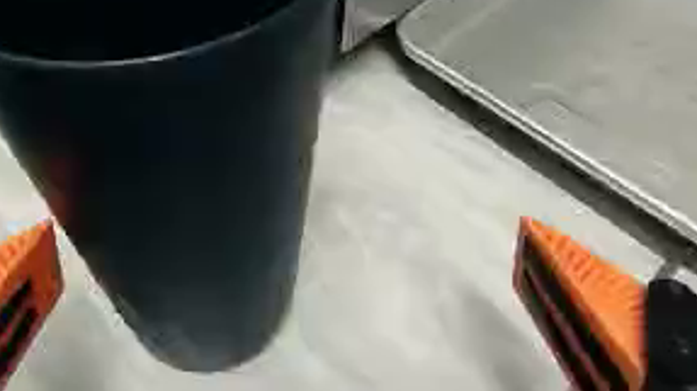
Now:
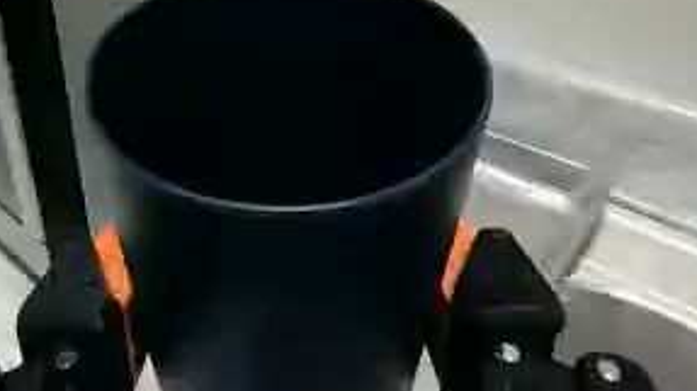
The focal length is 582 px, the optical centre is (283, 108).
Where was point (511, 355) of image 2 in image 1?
on the gripper
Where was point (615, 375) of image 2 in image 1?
on the gripper
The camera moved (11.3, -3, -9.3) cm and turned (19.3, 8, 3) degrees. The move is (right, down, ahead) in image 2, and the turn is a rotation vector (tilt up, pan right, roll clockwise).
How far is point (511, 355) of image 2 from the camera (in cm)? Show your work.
In image 1: it moves with the camera, so can't triangulate
Depth by eye ≈ 12.2 cm
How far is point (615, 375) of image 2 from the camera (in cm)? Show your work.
In image 1: it moves with the camera, so can't triangulate
Depth by eye ≈ 11.7 cm
